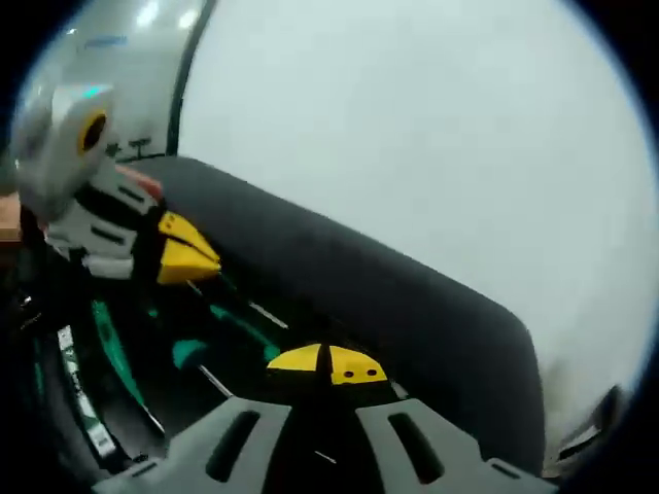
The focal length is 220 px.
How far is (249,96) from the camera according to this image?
0.455 metres

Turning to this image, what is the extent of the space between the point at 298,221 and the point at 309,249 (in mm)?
91

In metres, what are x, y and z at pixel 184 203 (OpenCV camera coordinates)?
(-0.210, -0.063, 0.267)

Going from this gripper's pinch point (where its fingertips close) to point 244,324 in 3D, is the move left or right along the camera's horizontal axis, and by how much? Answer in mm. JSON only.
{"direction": "left", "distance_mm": 68}

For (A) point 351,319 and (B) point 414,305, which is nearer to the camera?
(A) point 351,319

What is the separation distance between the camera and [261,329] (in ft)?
0.447

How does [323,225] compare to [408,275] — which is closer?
[408,275]

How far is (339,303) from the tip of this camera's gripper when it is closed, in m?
0.063

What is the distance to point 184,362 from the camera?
94 mm

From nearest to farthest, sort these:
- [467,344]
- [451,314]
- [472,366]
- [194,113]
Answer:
1. [472,366]
2. [467,344]
3. [451,314]
4. [194,113]

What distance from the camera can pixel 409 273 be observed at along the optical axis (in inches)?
11.68

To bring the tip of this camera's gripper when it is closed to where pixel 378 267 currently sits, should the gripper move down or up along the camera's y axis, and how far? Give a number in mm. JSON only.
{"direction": "up", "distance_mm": 27}

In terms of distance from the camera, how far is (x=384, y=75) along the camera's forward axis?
0.299 metres

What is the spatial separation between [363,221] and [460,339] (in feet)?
0.947

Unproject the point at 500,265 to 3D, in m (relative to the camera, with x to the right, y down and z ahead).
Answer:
(0.315, 0.035, 0.303)

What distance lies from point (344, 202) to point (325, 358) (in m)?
0.364

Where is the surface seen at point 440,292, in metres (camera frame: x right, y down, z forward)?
(0.156, 0.065, 0.269)

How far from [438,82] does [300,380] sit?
430 mm

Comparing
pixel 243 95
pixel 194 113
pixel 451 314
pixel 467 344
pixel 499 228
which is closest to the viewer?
pixel 467 344

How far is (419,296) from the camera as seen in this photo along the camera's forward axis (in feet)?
0.794

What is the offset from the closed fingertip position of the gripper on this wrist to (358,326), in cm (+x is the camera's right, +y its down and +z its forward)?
(1.4, 1.1, 4.1)

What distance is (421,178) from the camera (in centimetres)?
34.0

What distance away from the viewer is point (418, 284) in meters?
0.272

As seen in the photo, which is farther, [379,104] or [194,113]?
[194,113]

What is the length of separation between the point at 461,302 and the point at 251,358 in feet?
0.928

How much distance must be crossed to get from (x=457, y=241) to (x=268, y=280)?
0.325m

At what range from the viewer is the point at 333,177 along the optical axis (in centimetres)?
42.5
